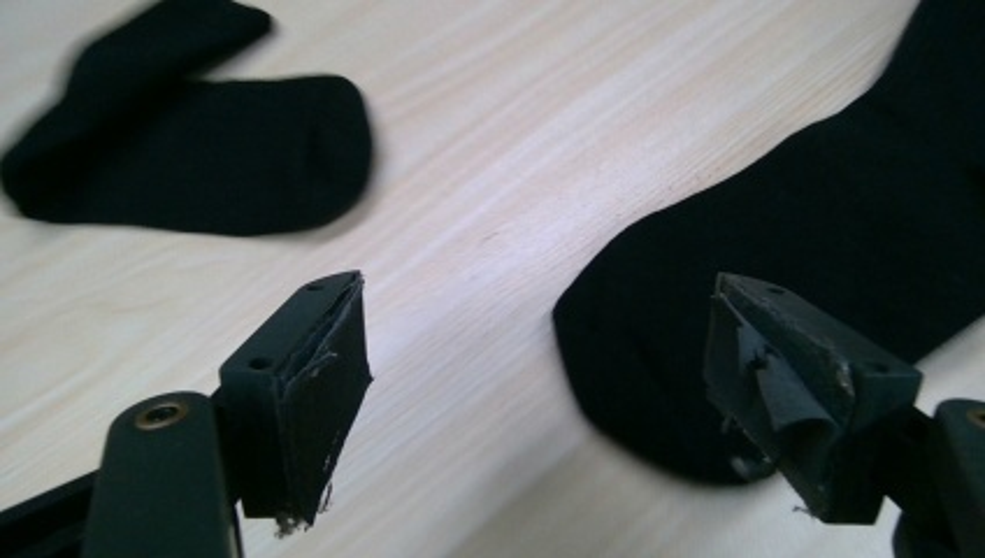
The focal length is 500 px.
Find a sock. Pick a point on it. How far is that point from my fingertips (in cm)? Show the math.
Where the fingertips would meet: pixel (538, 308), depth ≈ 11.2 cm
Sock: pixel (846, 222), depth ≈ 16.2 cm
Forward = object depth - fingertip depth = 16.2 - 11.2 = 5.0 cm
Right of the fingertips ≈ 10.5 cm
Down from the fingertips ≈ -2.5 cm
Straight-line distance = sqrt(forward^2 + right^2 + down^2) = sqrt(5.0^2 + 10.5^2 + (-2.5)^2) = 11.9 cm
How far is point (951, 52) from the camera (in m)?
0.190
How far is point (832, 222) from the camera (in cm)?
16.3
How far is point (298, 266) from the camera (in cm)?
18.2
